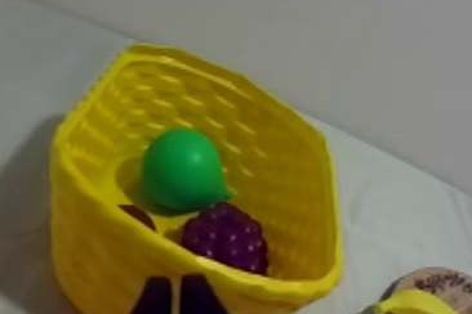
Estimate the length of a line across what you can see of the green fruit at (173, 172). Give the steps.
True size ≈ 6.6 cm
Endpoints: (141, 182), (220, 160)
Size in pixels = sqrt((220 - 141)^2 + (182 - 160)^2) = 82 px
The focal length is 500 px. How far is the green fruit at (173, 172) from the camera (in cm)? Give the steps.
Depth = focal length * true size / size in pixels = 500 * 6.6 / 82 = 40.2 cm
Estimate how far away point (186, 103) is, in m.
0.43
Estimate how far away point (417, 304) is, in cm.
35.7
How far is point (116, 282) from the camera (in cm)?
26.6
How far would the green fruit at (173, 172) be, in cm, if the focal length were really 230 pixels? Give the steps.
Depth = focal length * true size / size in pixels = 230 * 6.6 / 82 = 18.5 cm
